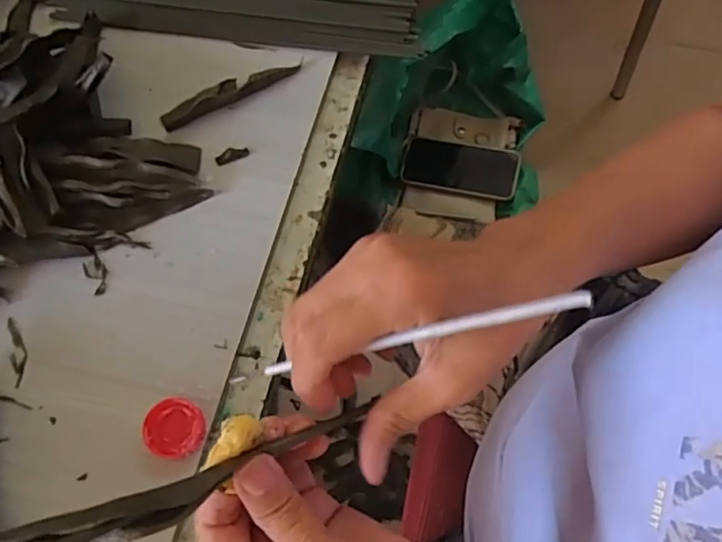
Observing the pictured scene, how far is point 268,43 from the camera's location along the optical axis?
437mm

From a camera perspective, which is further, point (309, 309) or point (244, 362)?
point (244, 362)

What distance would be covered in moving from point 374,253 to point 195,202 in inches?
7.64

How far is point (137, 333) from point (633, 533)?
0.931ft

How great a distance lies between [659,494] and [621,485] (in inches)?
0.93

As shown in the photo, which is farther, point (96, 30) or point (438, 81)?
point (438, 81)

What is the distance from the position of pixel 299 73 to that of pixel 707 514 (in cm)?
36.4

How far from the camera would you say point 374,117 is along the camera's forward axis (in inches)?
27.12

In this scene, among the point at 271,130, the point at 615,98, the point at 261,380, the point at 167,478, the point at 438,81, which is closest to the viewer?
the point at 167,478

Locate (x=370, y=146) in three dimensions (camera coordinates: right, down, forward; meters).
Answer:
(0.011, -0.154, 0.708)

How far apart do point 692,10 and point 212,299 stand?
5.053ft

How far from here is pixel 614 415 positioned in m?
0.276

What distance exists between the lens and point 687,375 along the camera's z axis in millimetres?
246

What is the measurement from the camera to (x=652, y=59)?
1285 millimetres

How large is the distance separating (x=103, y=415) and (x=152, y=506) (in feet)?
0.483

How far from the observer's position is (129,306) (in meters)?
0.357

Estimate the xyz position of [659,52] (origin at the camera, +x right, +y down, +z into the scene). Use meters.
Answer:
(0.681, -0.498, 1.302)

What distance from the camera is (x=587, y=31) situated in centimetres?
167.4

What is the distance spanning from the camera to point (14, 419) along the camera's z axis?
1.092 ft

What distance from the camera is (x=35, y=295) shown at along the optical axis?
1.189ft

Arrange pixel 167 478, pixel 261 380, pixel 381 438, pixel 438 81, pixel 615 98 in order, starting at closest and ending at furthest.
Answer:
pixel 381 438 < pixel 167 478 < pixel 261 380 < pixel 438 81 < pixel 615 98

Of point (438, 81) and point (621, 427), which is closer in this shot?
point (621, 427)

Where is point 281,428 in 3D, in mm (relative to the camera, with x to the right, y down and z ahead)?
(-33, 66, 239)
